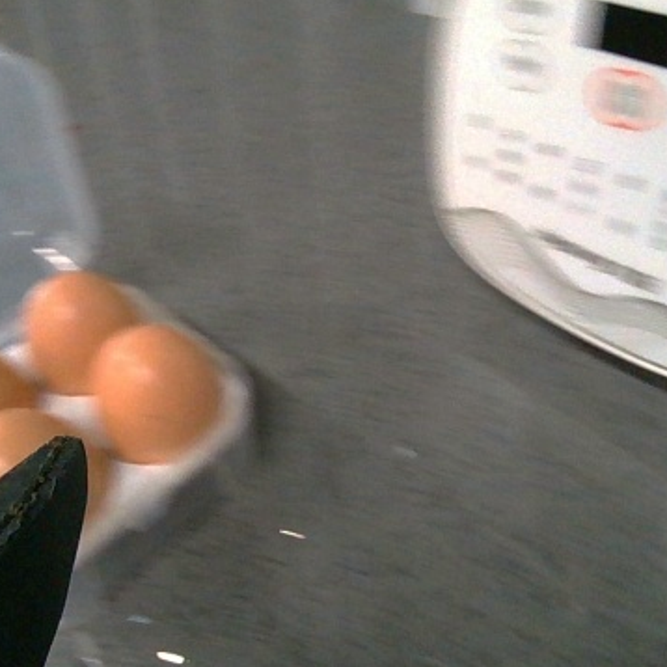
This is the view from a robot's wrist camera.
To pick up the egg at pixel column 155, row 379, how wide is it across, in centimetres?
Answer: 3.9
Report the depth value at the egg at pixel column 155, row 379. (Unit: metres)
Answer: 0.227
